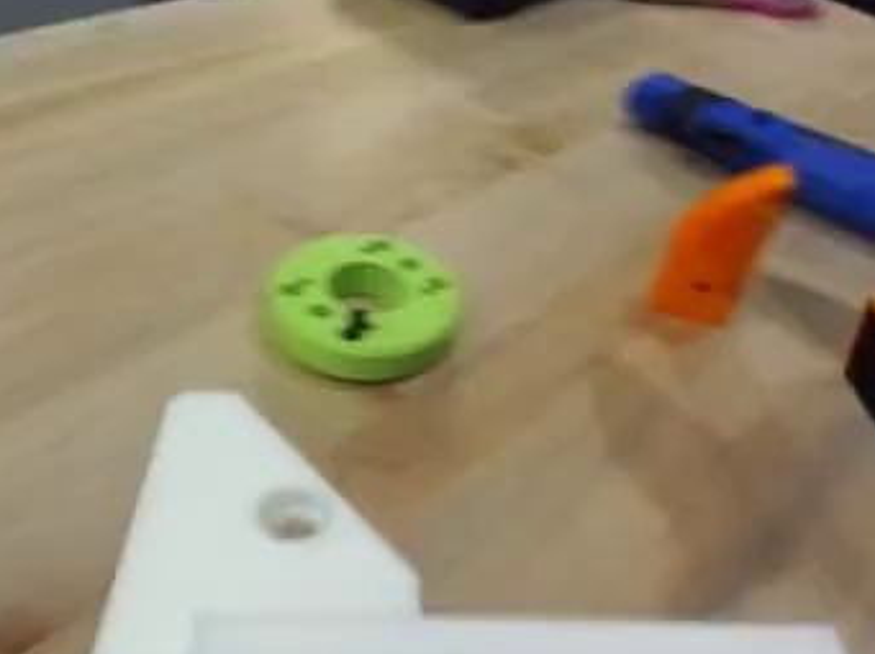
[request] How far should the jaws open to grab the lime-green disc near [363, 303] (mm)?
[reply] 87 mm
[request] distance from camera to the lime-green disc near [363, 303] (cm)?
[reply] 44.1 cm
